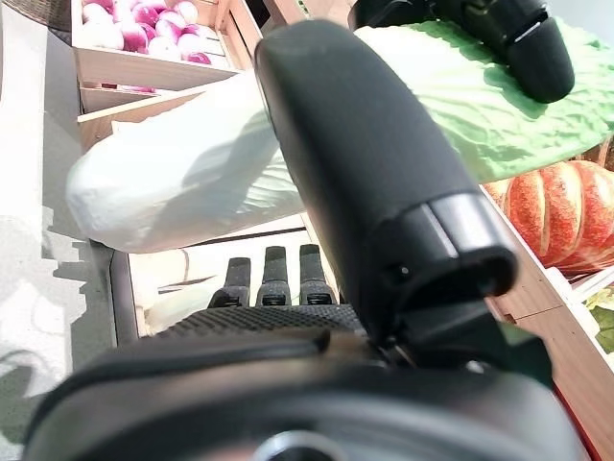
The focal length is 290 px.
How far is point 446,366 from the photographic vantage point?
2.40 inches

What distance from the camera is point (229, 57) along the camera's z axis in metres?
0.809

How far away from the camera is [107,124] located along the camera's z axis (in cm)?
50.3

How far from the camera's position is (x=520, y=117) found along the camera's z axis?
0.121m

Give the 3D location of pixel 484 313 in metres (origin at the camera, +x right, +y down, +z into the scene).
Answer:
(0.038, 0.018, 0.061)

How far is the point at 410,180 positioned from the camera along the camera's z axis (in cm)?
5.9

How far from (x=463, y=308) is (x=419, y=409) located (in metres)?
0.022

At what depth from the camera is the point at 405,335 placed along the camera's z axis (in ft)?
0.200

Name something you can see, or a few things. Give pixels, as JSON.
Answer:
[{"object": "white stem", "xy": [183, 183]}]

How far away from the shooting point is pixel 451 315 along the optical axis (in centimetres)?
6.1

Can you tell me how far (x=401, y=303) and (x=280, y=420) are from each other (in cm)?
3.1

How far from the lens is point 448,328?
0.060 m

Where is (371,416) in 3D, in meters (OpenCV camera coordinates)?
(0.012, 0.033, 0.051)
